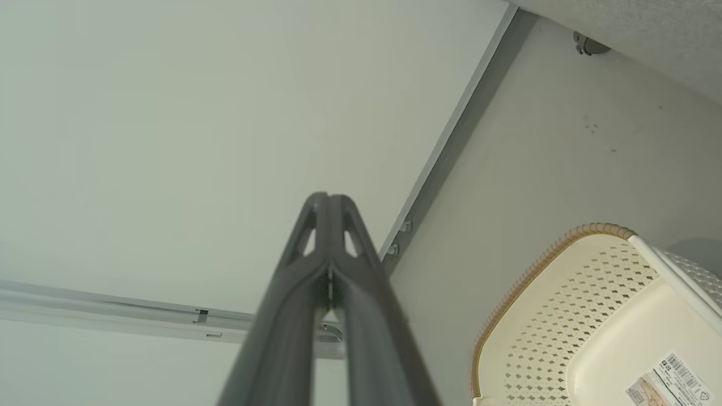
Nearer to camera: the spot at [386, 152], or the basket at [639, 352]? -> The basket at [639, 352]
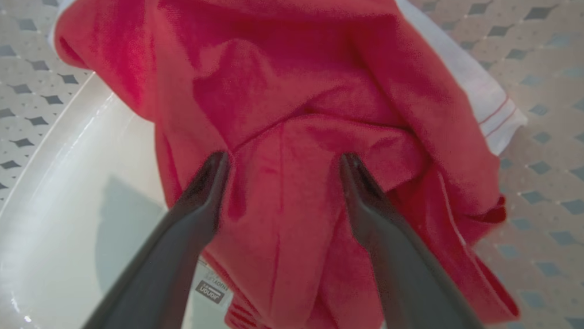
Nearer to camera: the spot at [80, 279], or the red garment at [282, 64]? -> The red garment at [282, 64]
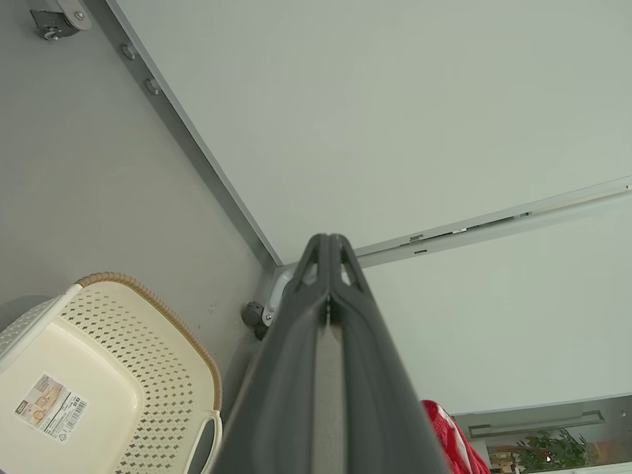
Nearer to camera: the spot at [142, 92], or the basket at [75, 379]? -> The basket at [75, 379]
